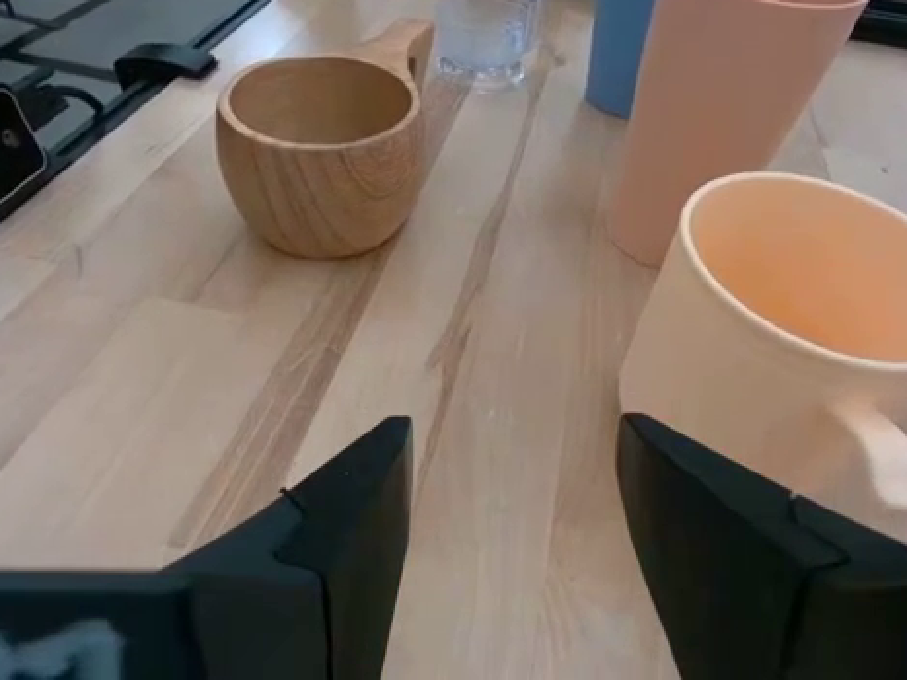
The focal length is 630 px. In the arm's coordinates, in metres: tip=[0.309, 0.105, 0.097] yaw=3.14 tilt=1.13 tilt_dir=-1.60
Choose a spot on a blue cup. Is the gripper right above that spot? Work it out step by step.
Blue cup: at (612, 37)
Going straight down, the gripper lands at: (468, 648)
Gap right in the image ≈ 0.090 m
Gap up in the image ≈ 0.337 m
Image right, in the arm's axes = (cos(yaw), sin(yaw)) = (cos(3.14), sin(3.14)) = (-1.000, 0.002)
Image up, in the arm's axes = (-sin(yaw), cos(yaw)) = (-0.002, -1.000)
Move = gap right × image right + gap up × image up = 0.090 × (-1.000, 0.002) + 0.337 × (-0.002, -1.000) = (-0.091, -0.337) m
New position = tip + move = (0.309, 0.105) + (-0.091, -0.337) = (0.218, -0.232) m
Length of the move = √((-0.091)² + (-0.337)²) = 0.349 m
Lined up (within 0.02 m)? 0.349 ≥ 0.02, so no
